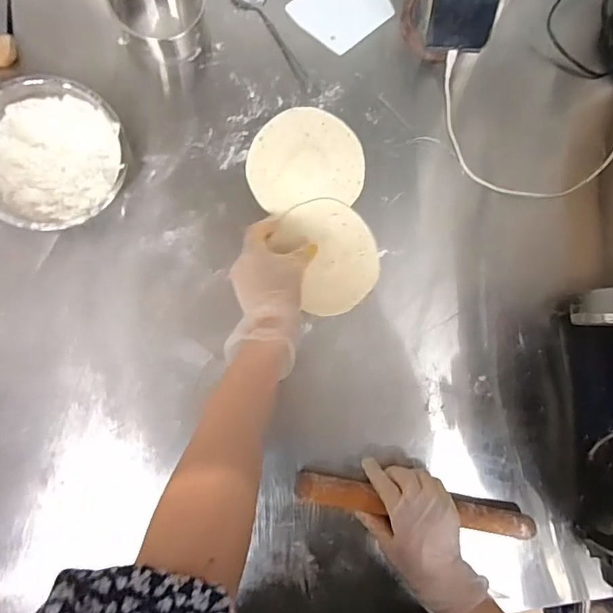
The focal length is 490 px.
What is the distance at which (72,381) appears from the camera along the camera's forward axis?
540 millimetres

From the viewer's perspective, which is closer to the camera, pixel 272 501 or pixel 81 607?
pixel 81 607

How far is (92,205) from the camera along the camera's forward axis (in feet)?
1.638

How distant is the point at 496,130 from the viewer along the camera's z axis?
0.893 metres

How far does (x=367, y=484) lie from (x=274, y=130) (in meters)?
0.416

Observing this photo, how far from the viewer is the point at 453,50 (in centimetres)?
54.3

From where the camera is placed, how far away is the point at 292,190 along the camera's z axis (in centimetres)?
56.4

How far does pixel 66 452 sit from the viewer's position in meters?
0.534

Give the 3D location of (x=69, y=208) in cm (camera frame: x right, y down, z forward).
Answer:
(-23.8, -10.1, 50.4)

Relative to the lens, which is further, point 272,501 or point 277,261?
point 272,501

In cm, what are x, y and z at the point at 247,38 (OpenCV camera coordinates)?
(-6.7, -31.3, 55.7)

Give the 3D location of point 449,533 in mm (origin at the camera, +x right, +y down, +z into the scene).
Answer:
(155, 242, 525)

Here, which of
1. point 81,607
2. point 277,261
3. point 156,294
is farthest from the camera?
point 156,294

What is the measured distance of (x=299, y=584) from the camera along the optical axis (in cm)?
56.4

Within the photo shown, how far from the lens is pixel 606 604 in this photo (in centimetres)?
79.5

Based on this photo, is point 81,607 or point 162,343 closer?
point 81,607

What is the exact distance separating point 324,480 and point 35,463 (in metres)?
0.306

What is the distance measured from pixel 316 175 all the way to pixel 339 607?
18.92 inches

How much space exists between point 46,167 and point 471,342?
674 mm

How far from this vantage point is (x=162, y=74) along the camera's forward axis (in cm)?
59.6

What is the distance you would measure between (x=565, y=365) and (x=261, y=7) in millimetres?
657

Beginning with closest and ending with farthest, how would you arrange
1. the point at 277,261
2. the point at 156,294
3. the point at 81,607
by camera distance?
1. the point at 81,607
2. the point at 277,261
3. the point at 156,294

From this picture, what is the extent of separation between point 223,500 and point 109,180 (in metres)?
0.331
